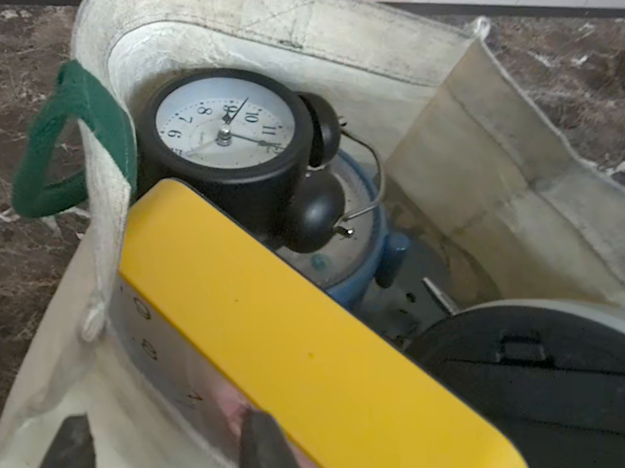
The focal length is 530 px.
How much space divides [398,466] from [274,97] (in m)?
0.15

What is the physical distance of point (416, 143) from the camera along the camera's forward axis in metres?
0.27

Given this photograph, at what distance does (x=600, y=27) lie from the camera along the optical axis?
70.5 centimetres

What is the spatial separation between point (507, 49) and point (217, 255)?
0.54m

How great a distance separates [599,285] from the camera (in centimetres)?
24.7

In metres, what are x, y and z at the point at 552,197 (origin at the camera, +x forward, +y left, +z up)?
(0.244, -0.089, 0.016)

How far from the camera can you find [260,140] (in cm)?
24.1

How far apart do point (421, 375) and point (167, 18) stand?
170mm

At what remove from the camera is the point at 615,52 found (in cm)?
69.0

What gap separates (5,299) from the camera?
31.4 cm

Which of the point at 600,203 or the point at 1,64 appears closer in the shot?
the point at 600,203

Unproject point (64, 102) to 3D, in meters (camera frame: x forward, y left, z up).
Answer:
(0.157, 0.080, 0.039)

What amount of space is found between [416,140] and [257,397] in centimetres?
15.4

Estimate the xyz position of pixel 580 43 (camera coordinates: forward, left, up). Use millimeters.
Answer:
(677, -287, 207)

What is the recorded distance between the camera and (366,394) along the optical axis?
16.9cm

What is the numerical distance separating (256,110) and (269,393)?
126mm

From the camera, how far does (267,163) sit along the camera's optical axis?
8.93 inches

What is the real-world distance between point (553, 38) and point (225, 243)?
0.60 m

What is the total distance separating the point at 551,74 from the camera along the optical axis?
63.0 centimetres
